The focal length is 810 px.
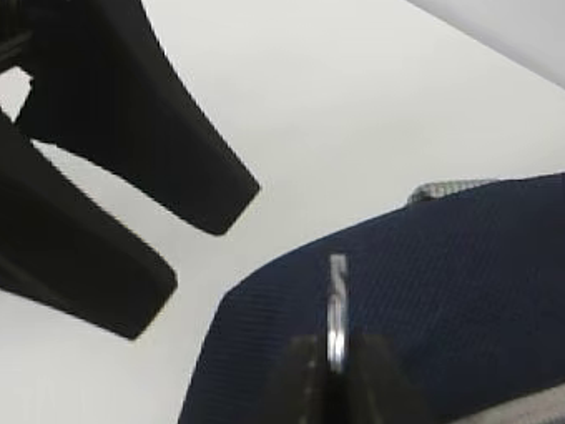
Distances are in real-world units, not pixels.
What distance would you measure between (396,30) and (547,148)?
20.1 centimetres

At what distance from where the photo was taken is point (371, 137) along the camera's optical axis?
1.987ft

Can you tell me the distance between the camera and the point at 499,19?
680mm

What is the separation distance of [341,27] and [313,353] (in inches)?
25.46

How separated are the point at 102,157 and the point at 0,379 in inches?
10.42

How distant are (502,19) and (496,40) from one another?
24mm

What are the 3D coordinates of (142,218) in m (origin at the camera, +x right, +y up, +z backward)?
(-0.095, -0.005, -0.565)

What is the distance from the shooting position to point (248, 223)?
0.55m

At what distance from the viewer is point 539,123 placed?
596 millimetres

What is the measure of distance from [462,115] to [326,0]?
21.8 centimetres

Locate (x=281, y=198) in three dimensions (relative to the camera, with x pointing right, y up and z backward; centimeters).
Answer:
(0.0, 0.9, -56.6)

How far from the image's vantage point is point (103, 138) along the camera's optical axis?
0.25 m

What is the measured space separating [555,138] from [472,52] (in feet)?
0.43

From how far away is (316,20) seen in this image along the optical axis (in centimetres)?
74.2

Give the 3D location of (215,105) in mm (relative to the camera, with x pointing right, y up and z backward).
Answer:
(-53, 85, -658)

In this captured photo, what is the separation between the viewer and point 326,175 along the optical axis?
0.58m

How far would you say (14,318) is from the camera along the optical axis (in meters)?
0.51

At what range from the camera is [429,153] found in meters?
0.58
